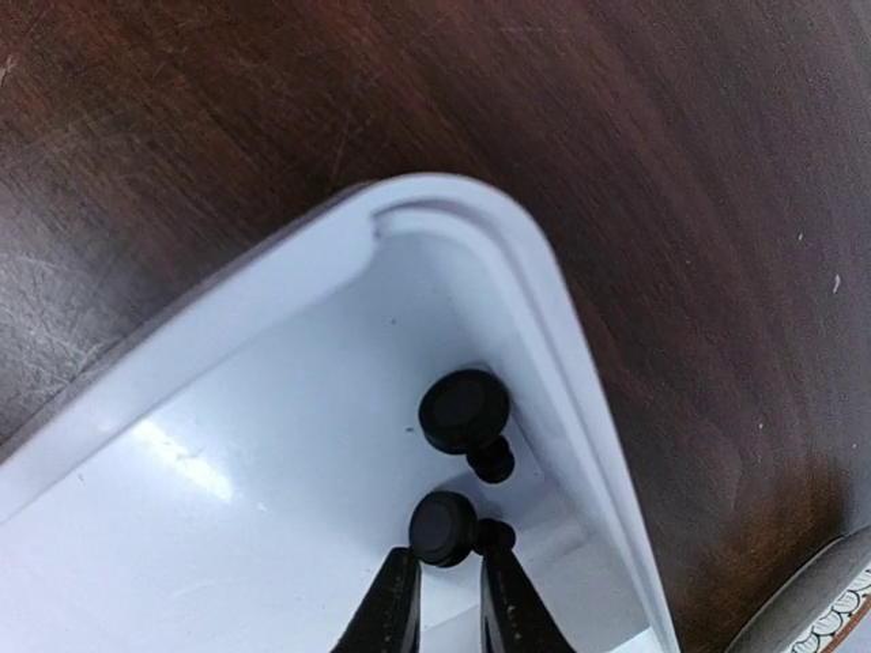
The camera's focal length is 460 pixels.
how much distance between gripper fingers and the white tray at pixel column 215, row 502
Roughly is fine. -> Roughly 5 cm.
